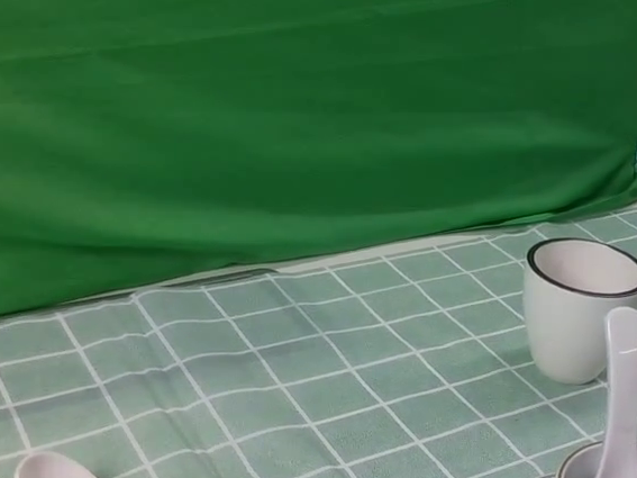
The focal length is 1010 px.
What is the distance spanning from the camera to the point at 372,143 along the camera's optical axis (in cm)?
75.5

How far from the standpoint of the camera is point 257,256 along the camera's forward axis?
743 mm

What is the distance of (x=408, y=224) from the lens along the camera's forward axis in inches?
31.40

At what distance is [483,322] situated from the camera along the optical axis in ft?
2.282

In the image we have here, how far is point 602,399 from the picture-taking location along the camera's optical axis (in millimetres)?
620

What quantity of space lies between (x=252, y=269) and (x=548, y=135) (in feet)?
0.921

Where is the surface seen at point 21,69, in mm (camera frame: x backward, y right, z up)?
(-621, -168, 97)

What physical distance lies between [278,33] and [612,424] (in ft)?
1.223

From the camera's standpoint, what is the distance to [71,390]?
1.963ft

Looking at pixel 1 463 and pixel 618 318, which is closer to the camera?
pixel 618 318

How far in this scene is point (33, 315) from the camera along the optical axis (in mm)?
666

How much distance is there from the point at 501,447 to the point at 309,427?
11.0 centimetres

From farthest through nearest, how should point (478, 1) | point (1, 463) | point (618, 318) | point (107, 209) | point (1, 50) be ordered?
point (478, 1) → point (107, 209) → point (1, 50) → point (1, 463) → point (618, 318)

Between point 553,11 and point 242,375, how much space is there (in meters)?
0.384

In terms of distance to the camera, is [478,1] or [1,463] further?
[478,1]

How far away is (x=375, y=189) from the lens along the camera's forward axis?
774 mm

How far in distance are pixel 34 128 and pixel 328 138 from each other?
200 millimetres

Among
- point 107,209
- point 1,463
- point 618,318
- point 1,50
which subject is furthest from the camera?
point 107,209

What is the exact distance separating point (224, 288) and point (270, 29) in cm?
17.6

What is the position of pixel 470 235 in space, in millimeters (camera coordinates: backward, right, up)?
(-818, 123, 3)

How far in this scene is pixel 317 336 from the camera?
26.12 inches

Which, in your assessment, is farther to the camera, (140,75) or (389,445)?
(140,75)

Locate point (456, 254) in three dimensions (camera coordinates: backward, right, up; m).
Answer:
(-0.784, 0.107, -0.012)
